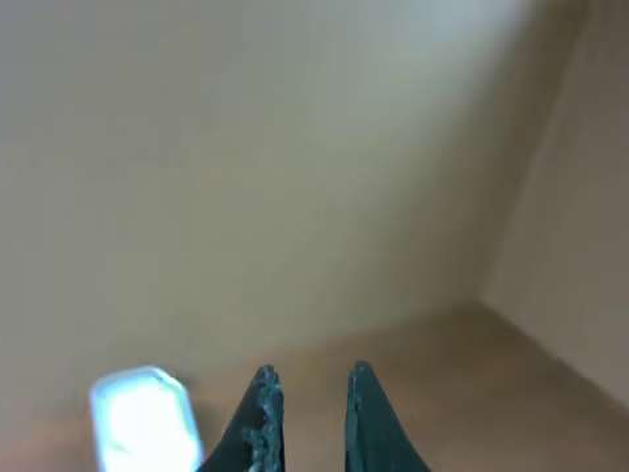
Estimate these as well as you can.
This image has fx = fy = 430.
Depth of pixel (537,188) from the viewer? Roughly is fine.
The depth is 0.82 metres.
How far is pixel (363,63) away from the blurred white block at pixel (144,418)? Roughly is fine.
I'd say 0.52 metres.
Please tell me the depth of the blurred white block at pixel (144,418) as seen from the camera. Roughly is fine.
Roughly 0.52 metres.
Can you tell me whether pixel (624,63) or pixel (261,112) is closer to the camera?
I'd say pixel (261,112).
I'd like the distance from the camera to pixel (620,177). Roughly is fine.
It's 0.69 metres away.
